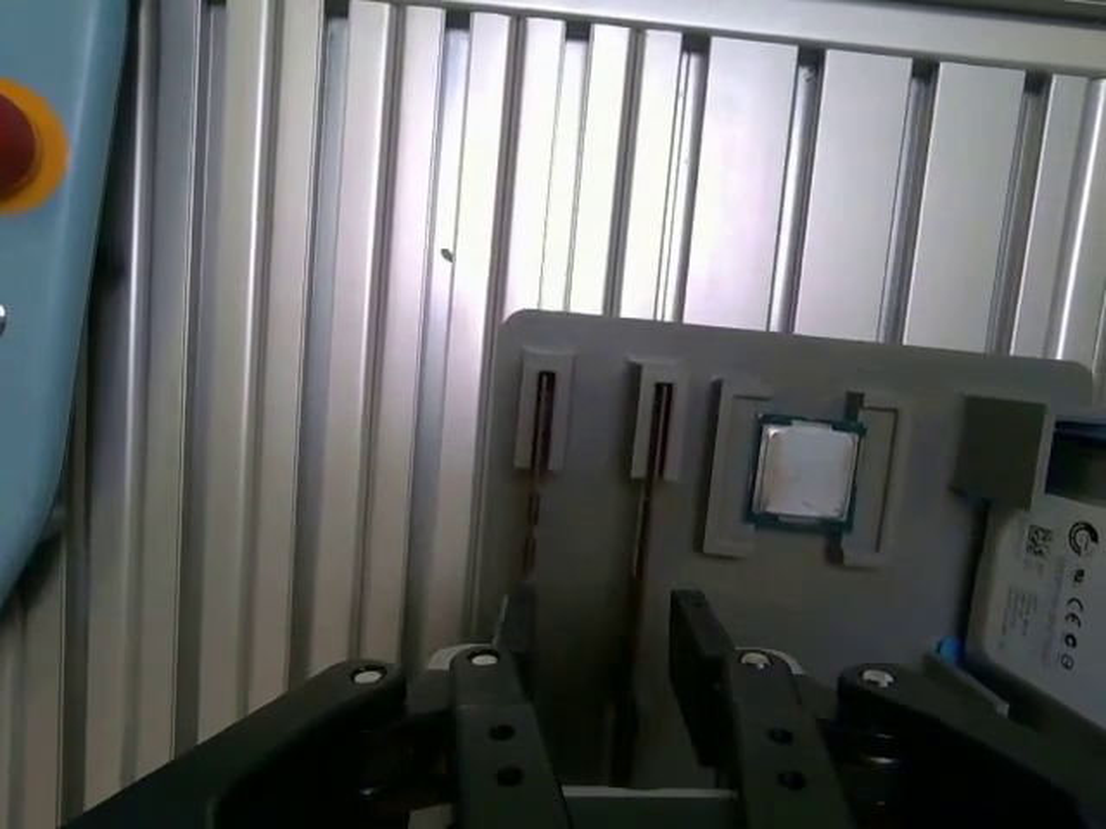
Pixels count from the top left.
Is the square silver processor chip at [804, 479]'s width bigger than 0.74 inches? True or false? True.
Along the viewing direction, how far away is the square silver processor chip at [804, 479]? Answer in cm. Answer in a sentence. The distance between the lens and the square silver processor chip at [804, 479] is 22 centimeters.
